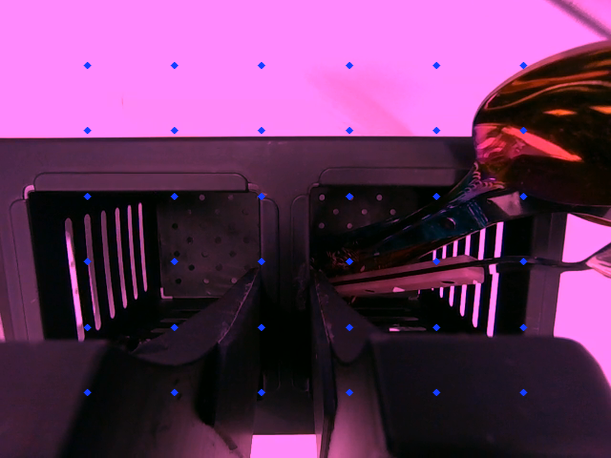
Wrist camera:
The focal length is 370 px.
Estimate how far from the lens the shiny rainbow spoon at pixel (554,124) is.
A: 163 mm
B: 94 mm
B
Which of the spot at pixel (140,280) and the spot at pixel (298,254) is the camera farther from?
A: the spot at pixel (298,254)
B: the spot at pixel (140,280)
B
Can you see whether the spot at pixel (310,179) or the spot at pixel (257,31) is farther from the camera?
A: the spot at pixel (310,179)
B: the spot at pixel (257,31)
B
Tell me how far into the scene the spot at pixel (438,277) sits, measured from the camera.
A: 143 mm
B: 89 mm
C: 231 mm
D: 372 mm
A
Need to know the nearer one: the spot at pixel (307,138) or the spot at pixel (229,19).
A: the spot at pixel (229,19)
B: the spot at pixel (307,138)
B
